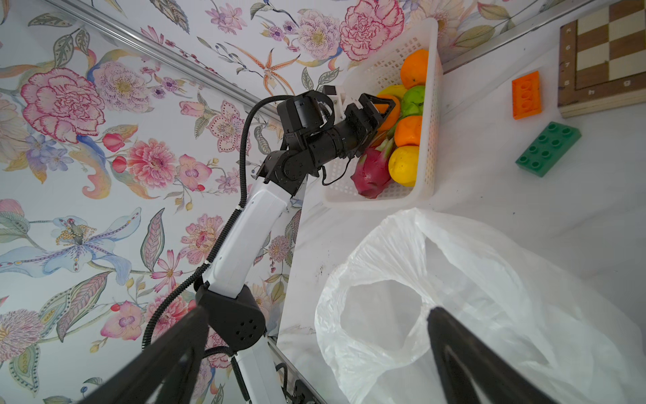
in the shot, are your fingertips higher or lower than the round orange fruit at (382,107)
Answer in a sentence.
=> In the shot, the fingertips appear lower than the round orange fruit at (382,107).
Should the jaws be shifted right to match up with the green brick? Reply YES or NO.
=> YES.
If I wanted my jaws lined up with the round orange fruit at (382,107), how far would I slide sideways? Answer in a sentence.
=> It comes to 14.0 cm to the right.
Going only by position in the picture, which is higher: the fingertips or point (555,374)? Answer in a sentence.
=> The fingertips are higher in the picture.
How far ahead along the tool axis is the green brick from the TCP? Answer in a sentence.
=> That'd be 23.1 cm.
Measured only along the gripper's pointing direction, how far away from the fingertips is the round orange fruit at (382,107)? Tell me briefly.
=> 40.7 cm ahead.
